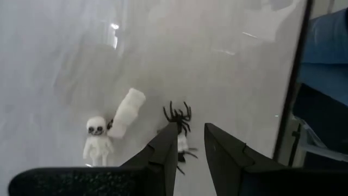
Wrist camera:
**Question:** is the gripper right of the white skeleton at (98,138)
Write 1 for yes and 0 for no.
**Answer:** 1

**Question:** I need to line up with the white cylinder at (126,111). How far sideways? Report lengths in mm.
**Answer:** Estimate: 42mm left.

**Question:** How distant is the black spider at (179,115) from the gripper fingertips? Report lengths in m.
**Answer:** The black spider at (179,115) is 0.033m away.

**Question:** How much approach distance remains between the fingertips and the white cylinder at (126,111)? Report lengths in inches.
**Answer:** Still 0.4in.

